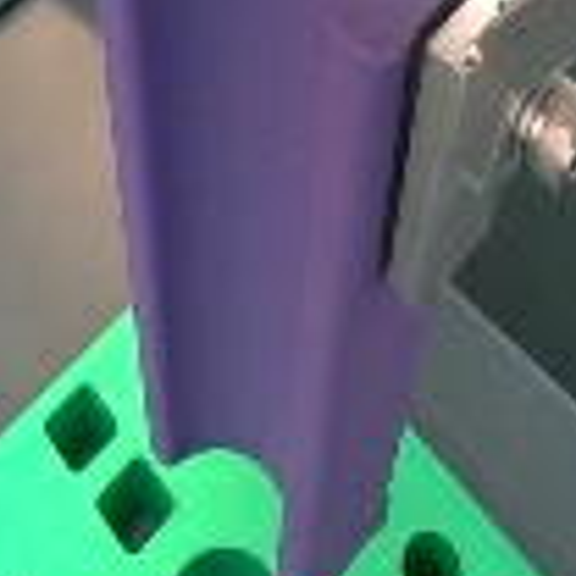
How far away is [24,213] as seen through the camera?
1.645 feet

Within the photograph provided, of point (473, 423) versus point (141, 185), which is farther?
point (473, 423)

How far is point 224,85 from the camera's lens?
0.159 m

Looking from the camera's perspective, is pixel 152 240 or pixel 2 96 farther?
pixel 2 96

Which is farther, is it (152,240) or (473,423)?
(473,423)

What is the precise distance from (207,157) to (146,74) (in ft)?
0.069

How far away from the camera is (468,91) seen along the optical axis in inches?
4.11

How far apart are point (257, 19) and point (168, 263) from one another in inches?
2.16

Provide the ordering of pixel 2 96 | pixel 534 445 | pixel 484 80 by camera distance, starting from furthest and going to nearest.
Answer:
pixel 2 96
pixel 534 445
pixel 484 80

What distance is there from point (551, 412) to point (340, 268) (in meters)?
0.368

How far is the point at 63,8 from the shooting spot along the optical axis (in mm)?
570

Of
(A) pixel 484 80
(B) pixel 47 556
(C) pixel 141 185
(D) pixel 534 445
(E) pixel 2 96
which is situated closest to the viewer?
(A) pixel 484 80

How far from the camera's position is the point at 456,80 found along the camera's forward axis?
104 millimetres

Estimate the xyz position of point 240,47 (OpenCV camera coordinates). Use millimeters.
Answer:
(-8, -32, 153)

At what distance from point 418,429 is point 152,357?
277 mm

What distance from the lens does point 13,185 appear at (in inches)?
20.04

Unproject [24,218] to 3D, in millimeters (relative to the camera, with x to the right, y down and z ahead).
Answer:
(-154, -31, 499)

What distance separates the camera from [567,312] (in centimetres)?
45.6

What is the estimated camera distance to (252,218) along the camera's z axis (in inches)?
7.10

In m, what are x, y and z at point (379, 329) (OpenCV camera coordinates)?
(0.016, 0.005, 0.152)

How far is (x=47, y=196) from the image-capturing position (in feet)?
1.665

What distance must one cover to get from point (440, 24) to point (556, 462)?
38.2 centimetres
